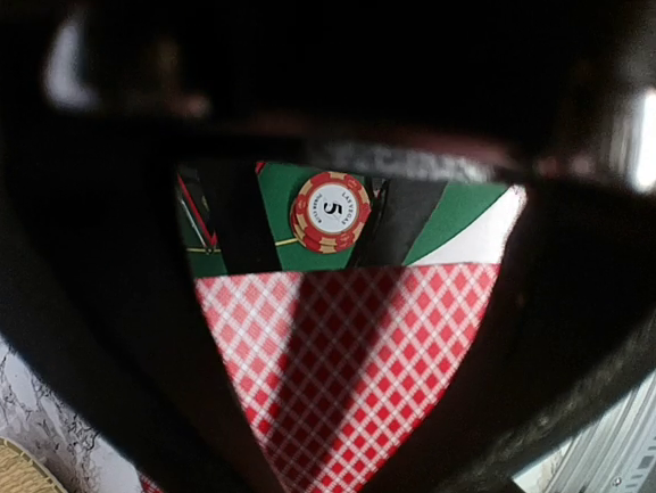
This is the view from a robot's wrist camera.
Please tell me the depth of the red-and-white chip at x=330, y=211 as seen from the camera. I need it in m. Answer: about 0.205 meters
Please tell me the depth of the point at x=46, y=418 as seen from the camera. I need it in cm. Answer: about 25.2 centimeters
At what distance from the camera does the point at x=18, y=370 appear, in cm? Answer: about 24.7 centimeters
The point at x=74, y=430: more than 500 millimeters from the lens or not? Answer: no
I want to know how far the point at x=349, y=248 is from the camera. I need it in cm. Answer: about 21.7 centimeters
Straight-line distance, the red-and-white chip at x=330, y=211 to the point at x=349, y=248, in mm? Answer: about 26 millimeters
